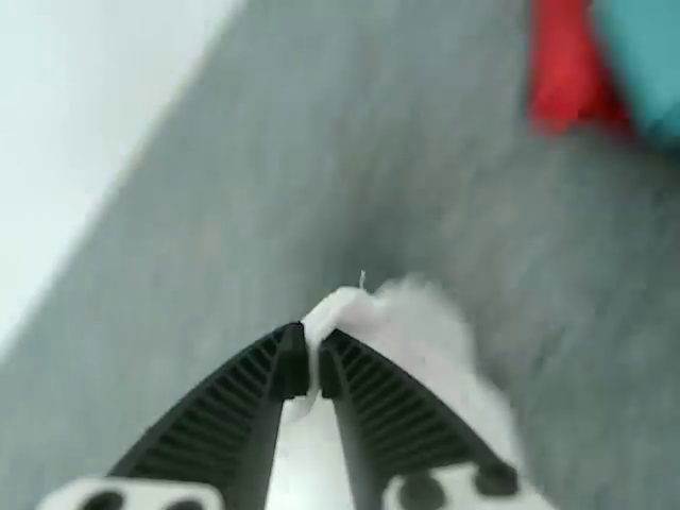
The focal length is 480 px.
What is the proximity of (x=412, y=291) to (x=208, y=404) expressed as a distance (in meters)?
0.227

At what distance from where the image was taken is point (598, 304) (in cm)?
28.0

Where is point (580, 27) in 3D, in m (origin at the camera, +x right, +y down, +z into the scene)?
(0.146, -0.138, 0.290)

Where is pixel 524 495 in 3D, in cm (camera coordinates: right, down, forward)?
(2.8, 3.6, 7.2)

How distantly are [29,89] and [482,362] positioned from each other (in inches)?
13.75

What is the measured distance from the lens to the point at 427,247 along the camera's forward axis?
1.041 feet

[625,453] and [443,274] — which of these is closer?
[625,453]

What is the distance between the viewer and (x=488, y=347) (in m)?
0.290

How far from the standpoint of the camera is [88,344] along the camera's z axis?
37.4 cm

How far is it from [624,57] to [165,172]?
12.91 inches

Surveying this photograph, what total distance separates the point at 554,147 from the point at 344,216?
0.144m

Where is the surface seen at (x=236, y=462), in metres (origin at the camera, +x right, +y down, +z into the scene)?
(-0.018, 0.036, 0.084)

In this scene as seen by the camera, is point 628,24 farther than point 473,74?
No

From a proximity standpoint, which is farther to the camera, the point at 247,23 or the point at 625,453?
the point at 247,23

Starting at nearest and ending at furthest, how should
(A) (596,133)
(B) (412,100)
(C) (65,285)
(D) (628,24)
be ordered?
(D) (628,24)
(A) (596,133)
(B) (412,100)
(C) (65,285)

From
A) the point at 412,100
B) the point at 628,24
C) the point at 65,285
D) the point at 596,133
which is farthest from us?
the point at 65,285

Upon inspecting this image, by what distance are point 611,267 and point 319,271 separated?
0.595 feet

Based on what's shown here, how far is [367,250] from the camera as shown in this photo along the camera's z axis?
32.9cm

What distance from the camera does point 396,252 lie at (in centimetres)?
32.2

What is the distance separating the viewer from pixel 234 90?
0.396 metres

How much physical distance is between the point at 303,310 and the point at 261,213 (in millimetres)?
83

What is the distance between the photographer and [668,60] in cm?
22.0

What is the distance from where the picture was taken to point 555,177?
0.305 metres
